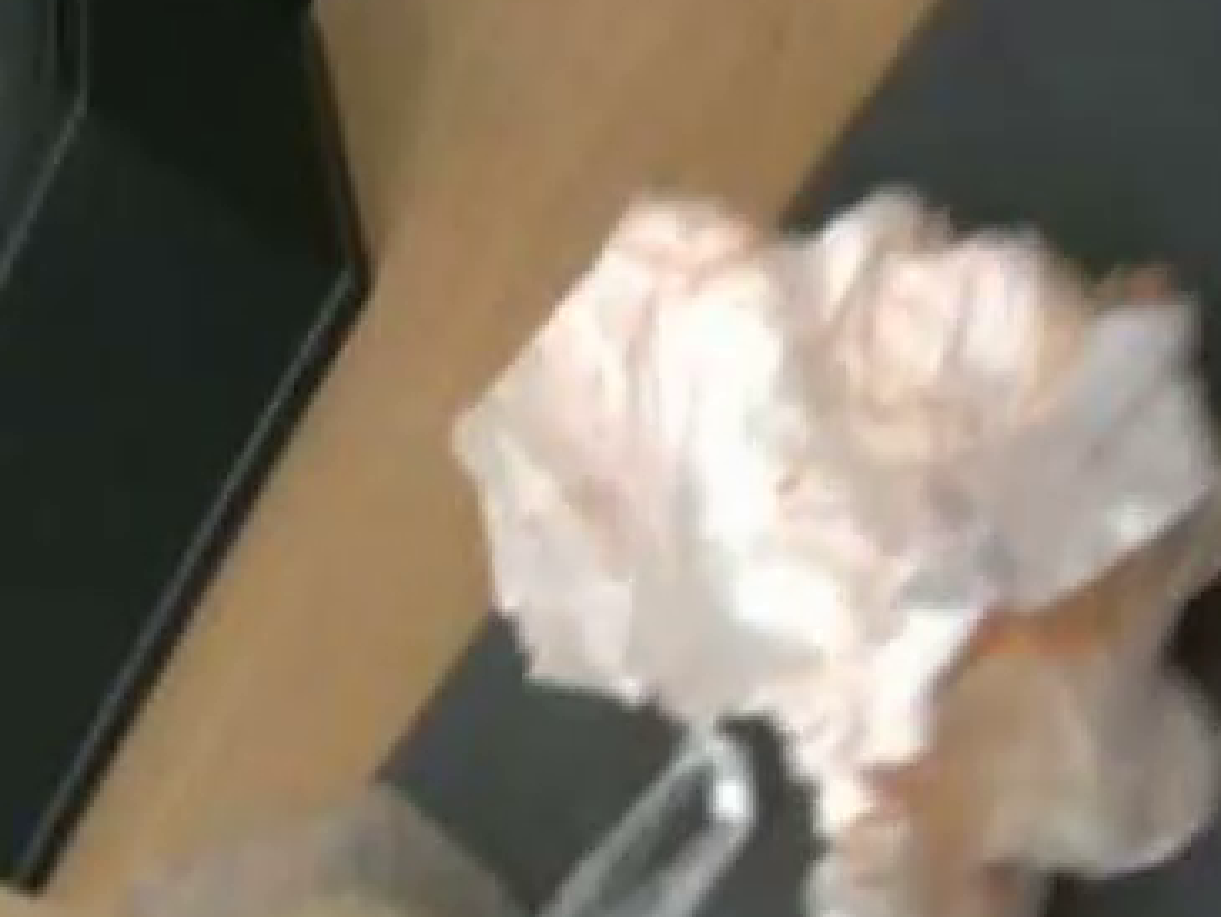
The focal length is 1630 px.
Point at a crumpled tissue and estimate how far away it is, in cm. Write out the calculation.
Position in the image: (871, 517)
Edge pixels: (628, 209), (1168, 857)
Apparent span = sqrt((1168 - 628)^2 + (857 - 209)^2) = 844 px
Physical span ≈ 11.6 cm
Distance from the camera = focal length * physical span / apparent span = 1630 * 11.6 / 844 = 22.4 cm
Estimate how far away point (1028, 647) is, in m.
0.204
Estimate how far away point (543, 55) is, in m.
0.406
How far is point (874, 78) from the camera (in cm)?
30.1
